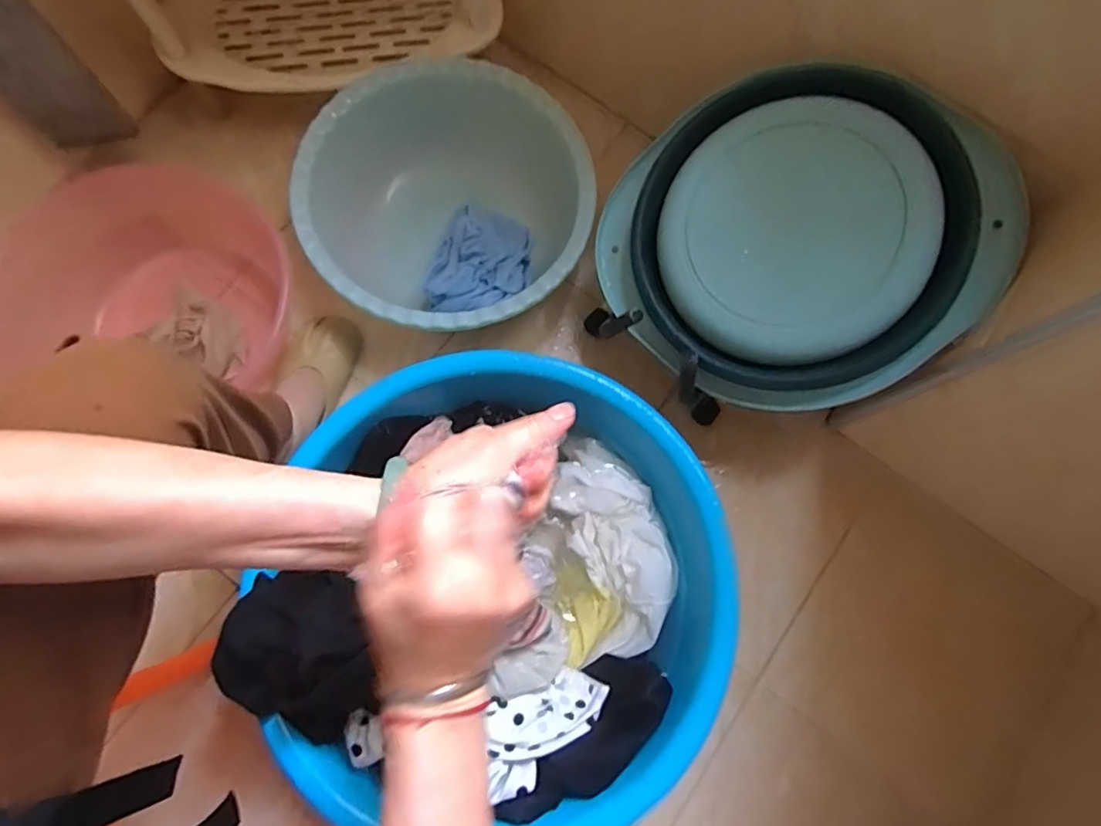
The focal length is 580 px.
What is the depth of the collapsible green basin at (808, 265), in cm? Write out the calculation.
Opposite edges: (595, 240), (1028, 240)
True size ~ 46.8 cm
Size in the image = 1028 - 595 = 433 px
Depth = focal length * true size / size in the image = 580 * 46.8 / 433 = 62.7 cm
